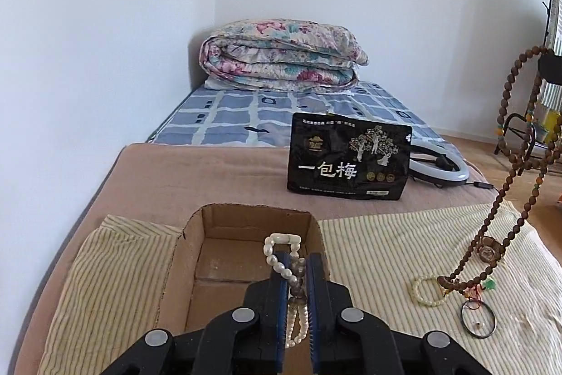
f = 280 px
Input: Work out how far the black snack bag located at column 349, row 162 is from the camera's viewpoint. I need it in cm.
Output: 52.0 centimetres
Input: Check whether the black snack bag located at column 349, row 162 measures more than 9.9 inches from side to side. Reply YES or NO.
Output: NO
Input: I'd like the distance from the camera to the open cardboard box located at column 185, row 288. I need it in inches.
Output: 12.0 inches
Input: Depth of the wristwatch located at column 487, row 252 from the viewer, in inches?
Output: 16.1 inches
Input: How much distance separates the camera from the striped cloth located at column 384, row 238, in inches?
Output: 17.6 inches
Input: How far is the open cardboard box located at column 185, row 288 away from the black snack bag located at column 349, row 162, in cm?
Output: 36.0 centimetres
